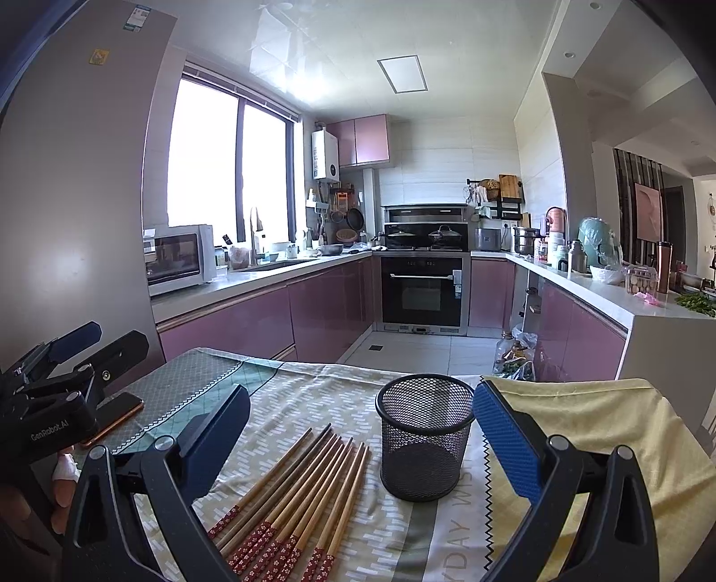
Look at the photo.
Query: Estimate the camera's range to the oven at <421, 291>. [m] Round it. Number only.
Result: 2.50
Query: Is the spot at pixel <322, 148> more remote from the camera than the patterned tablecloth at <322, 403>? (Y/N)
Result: Y
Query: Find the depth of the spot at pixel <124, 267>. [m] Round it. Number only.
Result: 0.47
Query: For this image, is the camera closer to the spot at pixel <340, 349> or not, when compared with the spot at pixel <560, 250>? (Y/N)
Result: N
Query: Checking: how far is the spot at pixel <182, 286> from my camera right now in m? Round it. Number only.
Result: 0.92
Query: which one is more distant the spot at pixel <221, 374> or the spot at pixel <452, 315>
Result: spot at pixel <452, 315>
